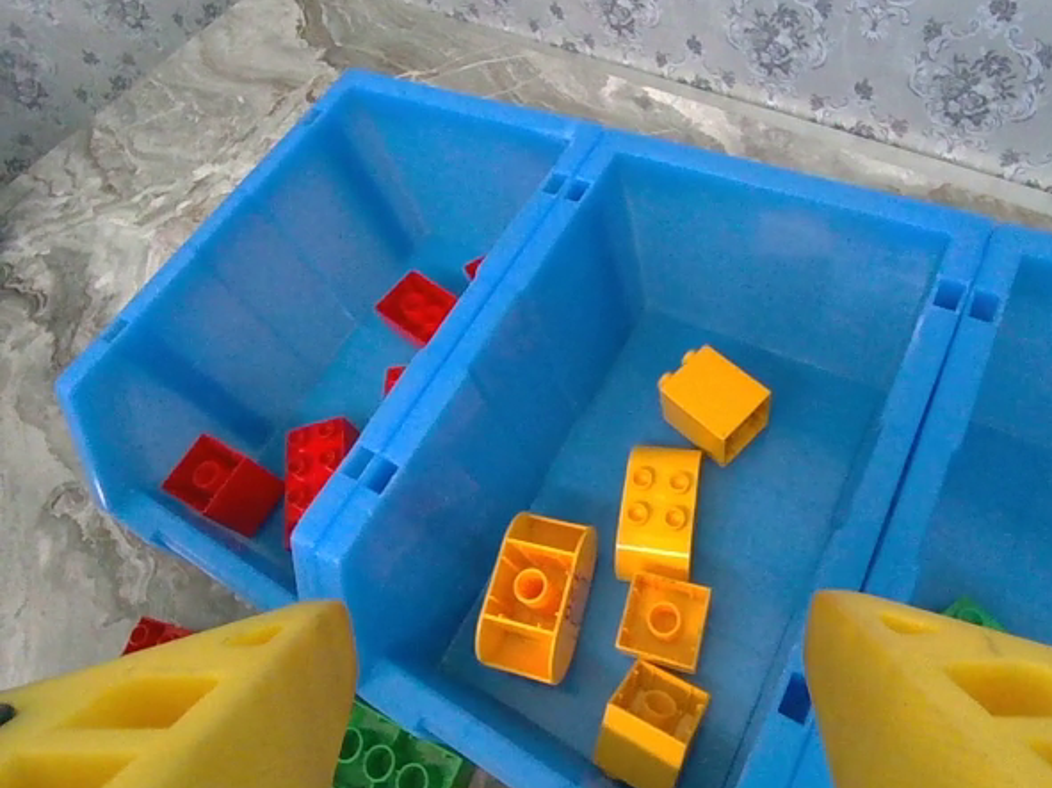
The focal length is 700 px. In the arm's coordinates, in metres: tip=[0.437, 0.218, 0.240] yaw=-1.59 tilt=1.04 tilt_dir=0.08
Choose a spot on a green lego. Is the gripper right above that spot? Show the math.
Green lego: at (385, 758)
Going straight down, the gripper lands at: (670, 750)
Error right in the picture: about -0.116 m
Error up in the picture: about 0.002 m
Picture right, in the arm's axes = (cos(yaw), sin(yaw)) = (cos(-1.59), sin(-1.59)) = (-0.019, -1.000)
Picture up, in the arm's axes = (-sin(yaw), cos(yaw)) = (1.000, -0.019)
Move = error right * picture right + error up * picture up = -0.116 * (-0.019, -1.000) + 0.002 * (1.000, -0.019) = (0.004, 0.116) m
Target = tip + move = (0.437, 0.218) + (0.004, 0.116) = (0.441, 0.334) m
Length of the move = sqrt(0.004^2 + 0.116^2) = 0.116 m
Lined up (within 0.02 m)? 0.116 >= 0.02, so no
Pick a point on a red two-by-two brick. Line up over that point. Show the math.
Red two-by-two brick: at (216, 481)
Going straight down, the gripper lands at: (670, 750)
Error right in the picture: about -0.204 m
Error up in the picture: about 0.117 m
Picture right, in the arm's axes = (cos(yaw), sin(yaw)) = (cos(-1.59), sin(-1.59)) = (-0.019, -1.000)
Picture up, in the arm's axes = (-sin(yaw), cos(yaw)) = (1.000, -0.019)
Move = error right * picture right + error up * picture up = -0.204 * (-0.019, -1.000) + 0.117 * (1.000, -0.019) = (0.121, 0.202) m
Target = tip + move = (0.437, 0.218) + (0.121, 0.202) = (0.558, 0.420) m
Length of the move = sqrt(0.121^2 + 0.202^2) = 0.235 m
Lined up before moving (within 0.02 m)? 0.235 >= 0.02, so no
